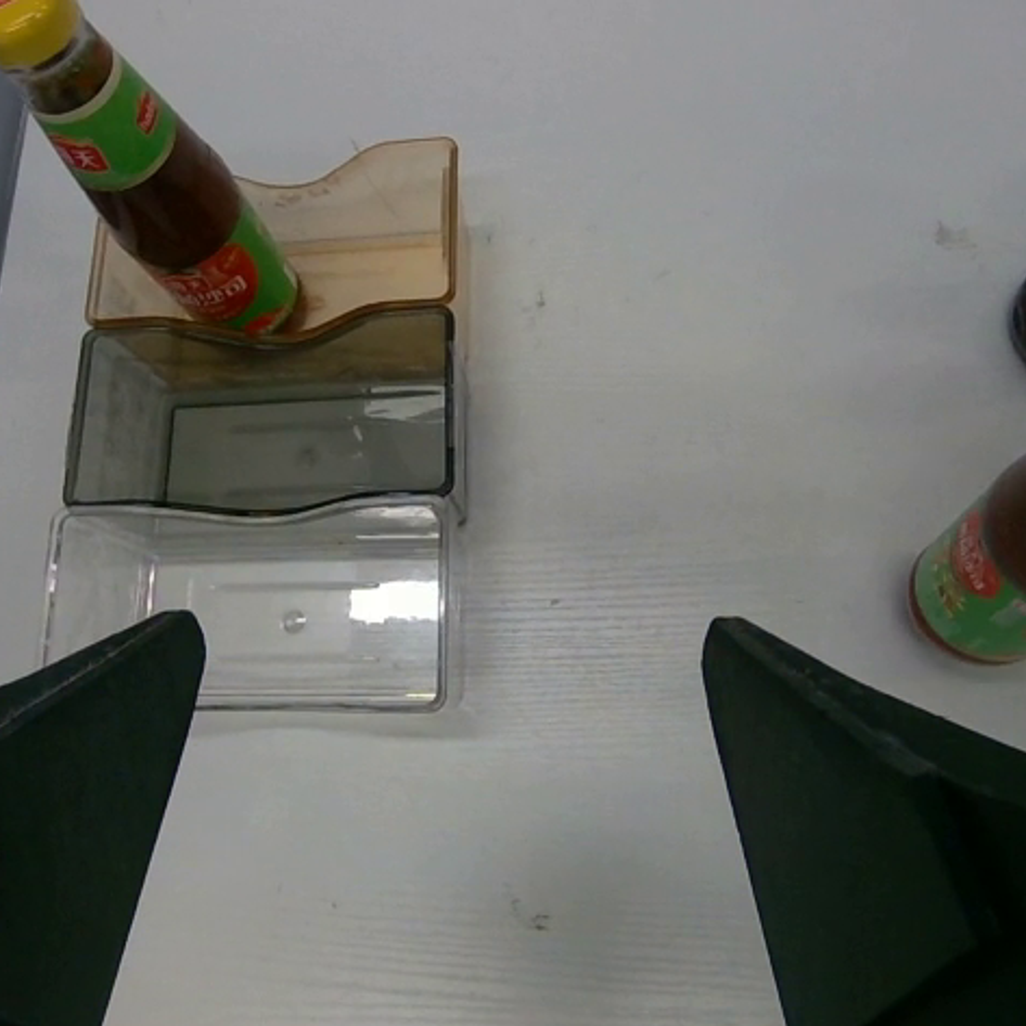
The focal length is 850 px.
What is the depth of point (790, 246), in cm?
39.8
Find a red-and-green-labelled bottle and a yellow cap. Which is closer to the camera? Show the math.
Red-and-green-labelled bottle: at (161, 189), depth ≈ 30.0 cm
Yellow cap: at (22, 33), depth ≈ 23.8 cm
Comparison: 23.8 < 30.0
Answer: yellow cap
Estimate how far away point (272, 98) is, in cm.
45.6
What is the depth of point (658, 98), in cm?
42.7
